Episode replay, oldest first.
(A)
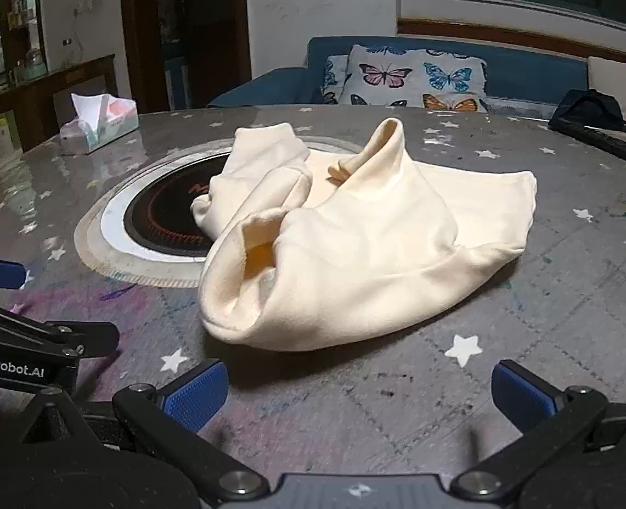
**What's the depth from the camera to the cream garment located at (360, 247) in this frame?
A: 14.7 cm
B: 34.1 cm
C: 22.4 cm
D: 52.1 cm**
C

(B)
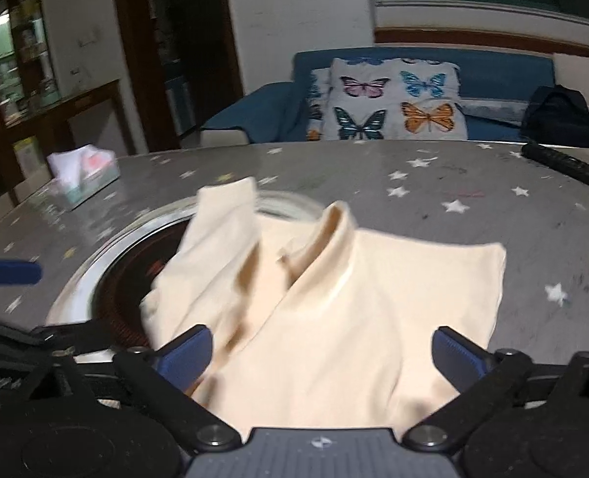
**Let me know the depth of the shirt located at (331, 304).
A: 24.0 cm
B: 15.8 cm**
A

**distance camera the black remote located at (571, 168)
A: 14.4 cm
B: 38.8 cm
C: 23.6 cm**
B

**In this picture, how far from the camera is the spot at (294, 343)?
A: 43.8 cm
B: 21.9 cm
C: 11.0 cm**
B

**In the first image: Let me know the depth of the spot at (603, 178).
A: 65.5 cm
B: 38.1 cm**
B

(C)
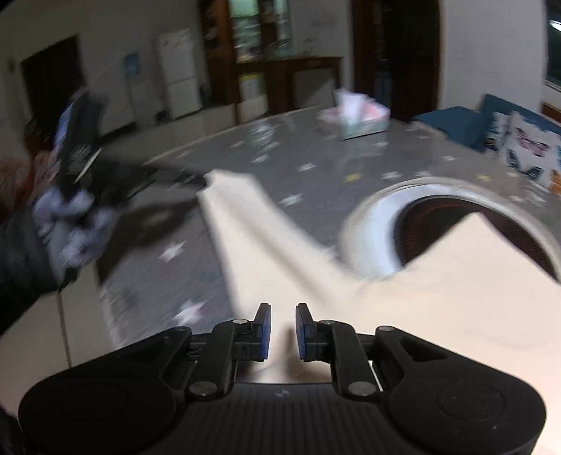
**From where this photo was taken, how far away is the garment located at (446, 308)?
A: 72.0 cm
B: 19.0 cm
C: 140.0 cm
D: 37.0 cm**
B

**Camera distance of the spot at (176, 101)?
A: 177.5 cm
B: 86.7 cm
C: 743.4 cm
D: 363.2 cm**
D

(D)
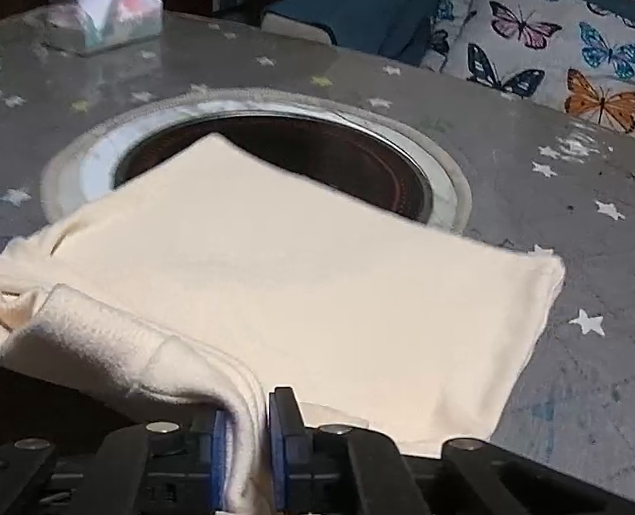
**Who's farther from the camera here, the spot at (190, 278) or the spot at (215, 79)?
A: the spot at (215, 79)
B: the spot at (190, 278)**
A

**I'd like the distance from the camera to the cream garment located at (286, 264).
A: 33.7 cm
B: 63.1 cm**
A

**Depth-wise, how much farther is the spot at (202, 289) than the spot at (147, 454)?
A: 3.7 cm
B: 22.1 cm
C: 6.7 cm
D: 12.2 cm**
B

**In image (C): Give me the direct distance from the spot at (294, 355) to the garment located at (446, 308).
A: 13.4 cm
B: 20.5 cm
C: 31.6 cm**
A

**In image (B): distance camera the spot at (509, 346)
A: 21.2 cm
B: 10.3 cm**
A

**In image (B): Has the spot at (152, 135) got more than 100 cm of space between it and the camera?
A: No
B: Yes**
B

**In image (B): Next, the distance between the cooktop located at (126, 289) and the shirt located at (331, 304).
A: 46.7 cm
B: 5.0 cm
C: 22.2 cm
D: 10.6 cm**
C

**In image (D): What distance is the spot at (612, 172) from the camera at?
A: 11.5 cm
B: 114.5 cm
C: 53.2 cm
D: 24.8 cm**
C

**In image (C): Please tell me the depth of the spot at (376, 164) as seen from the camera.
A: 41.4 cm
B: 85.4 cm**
A

